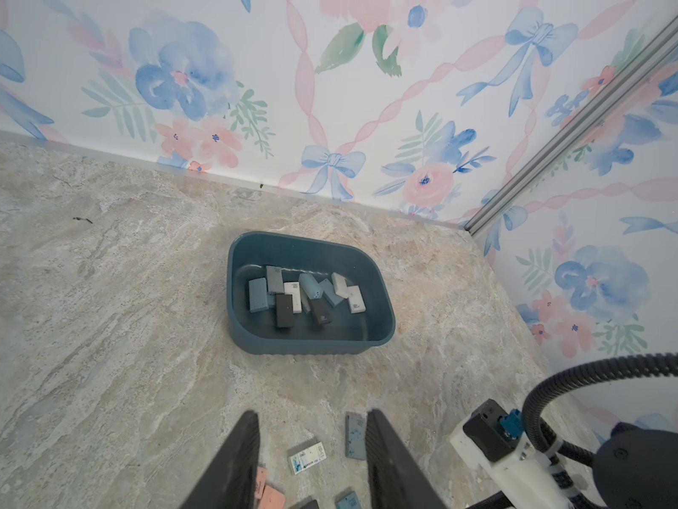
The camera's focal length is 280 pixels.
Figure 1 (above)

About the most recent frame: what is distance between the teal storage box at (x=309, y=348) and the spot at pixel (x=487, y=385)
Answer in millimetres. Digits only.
364
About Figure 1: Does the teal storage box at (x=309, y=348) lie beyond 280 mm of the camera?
Yes.
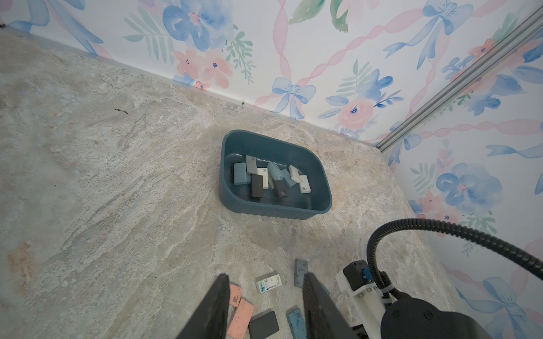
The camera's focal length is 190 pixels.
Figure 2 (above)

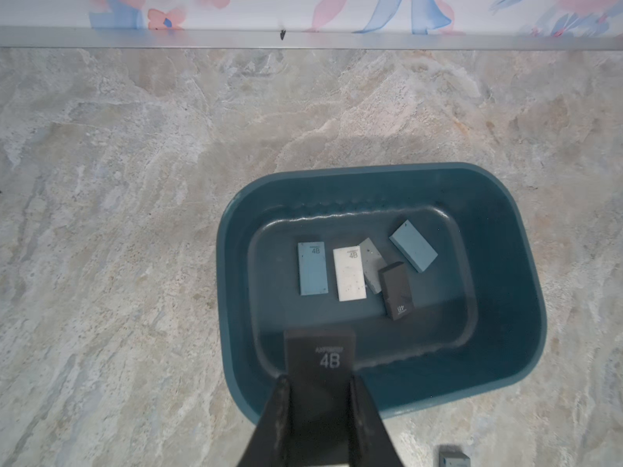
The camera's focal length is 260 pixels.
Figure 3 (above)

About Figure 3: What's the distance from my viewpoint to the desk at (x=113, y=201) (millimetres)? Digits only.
234
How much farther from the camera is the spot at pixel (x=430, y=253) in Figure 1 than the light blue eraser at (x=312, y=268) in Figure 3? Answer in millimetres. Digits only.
476
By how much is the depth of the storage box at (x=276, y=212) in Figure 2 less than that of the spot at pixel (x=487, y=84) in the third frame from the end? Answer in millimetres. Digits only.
224
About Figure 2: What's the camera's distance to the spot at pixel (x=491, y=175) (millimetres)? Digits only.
551
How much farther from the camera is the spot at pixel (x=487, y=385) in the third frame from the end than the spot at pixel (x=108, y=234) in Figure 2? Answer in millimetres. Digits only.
264
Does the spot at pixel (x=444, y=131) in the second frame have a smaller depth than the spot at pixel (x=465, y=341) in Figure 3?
No.
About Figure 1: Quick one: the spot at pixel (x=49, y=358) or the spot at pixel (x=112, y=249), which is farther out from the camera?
spot at pixel (x=112, y=249)
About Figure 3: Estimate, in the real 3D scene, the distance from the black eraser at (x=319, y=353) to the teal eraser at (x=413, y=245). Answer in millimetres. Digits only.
191
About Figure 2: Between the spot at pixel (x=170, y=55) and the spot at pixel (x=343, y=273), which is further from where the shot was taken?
spot at pixel (x=170, y=55)
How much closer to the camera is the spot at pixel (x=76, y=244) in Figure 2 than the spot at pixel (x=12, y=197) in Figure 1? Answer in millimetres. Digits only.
91
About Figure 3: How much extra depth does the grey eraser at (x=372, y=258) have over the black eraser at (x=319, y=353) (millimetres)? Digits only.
154
